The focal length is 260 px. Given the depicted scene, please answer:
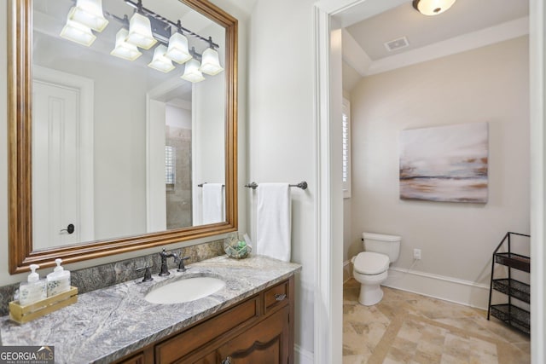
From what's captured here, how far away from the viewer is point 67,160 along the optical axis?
1.12m

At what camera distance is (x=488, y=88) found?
241cm

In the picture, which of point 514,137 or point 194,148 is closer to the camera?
point 194,148

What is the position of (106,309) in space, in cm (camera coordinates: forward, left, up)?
(95, 62, -47)

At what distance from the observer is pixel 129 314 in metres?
0.91

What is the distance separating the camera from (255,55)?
5.94ft

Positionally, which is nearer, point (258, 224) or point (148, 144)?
point (148, 144)

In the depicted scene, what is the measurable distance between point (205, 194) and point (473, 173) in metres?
2.50

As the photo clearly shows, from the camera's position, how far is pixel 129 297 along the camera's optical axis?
105 centimetres

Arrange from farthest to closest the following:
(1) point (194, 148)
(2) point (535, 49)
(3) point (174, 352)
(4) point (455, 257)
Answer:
1. (4) point (455, 257)
2. (1) point (194, 148)
3. (2) point (535, 49)
4. (3) point (174, 352)

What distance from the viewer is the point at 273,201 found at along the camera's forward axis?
161cm

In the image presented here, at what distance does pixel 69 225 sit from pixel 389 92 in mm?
3132

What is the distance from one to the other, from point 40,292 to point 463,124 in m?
3.28

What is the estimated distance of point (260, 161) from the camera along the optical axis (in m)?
1.77

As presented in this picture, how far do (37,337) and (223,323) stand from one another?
0.58 m

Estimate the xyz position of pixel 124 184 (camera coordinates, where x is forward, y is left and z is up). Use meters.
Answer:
(1.31, 0.76, -0.01)

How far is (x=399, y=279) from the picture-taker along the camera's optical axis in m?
2.94

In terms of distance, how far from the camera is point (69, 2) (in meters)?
1.13

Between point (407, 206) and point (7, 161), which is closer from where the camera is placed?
point (7, 161)

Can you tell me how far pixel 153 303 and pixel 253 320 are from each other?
44cm

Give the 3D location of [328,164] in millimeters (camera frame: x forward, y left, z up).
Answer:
(1447, -317, 101)

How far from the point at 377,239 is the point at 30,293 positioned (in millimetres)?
2883

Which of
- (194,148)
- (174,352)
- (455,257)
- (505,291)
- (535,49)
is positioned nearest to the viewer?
(174,352)
